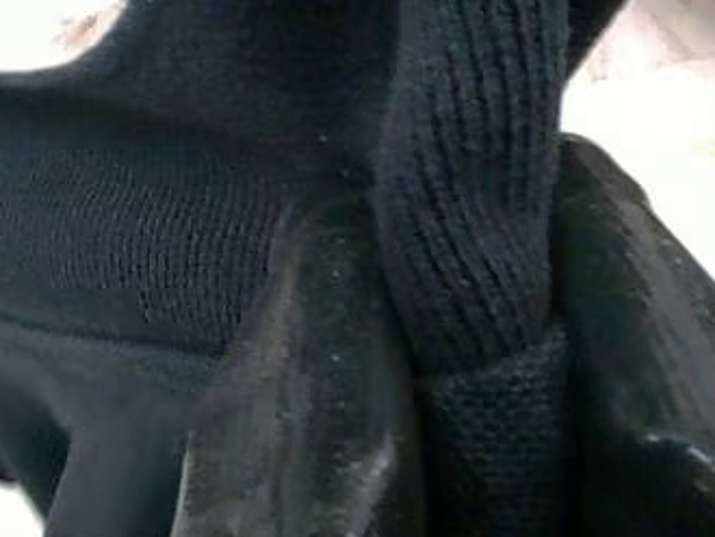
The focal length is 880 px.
**Question:** What's the depth of the spot at pixel (447,260) in this frame? I need it in metres. Number only.
**Answer:** 0.063

**Question:** What is the true 3D distance from the spot at pixel (139,282) to the spot at pixel (633,345)? I need it in metres. Number only.
**Answer:** 0.076

**Question:** Can you tell if the spot at pixel (139,282) is more than 0.2 metres away from the camera? Return a boolean.
**Answer:** false

**Question:** please estimate depth for the spot at pixel (144,55)
I need it in metres. Number only.
**Answer:** 0.093

**Question:** From the viewpoint of this shot, is the spot at pixel (449,325) under 0.1 metres away? Return a boolean.
**Answer:** true

